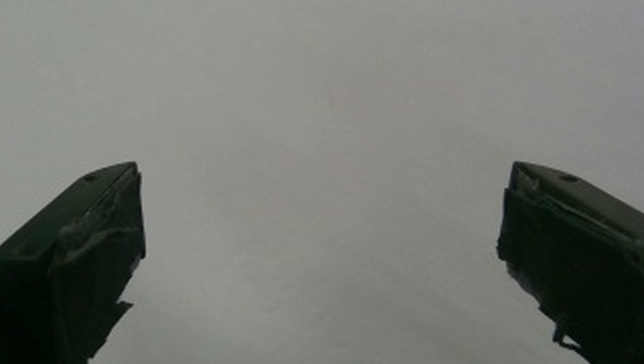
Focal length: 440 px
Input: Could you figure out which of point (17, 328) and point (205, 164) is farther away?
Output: point (205, 164)
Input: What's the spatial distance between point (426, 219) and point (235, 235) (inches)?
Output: 3.0 inches
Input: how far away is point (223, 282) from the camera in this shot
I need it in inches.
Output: 6.8 inches
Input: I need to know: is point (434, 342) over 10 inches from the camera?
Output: no
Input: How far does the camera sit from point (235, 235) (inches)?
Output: 7.0 inches
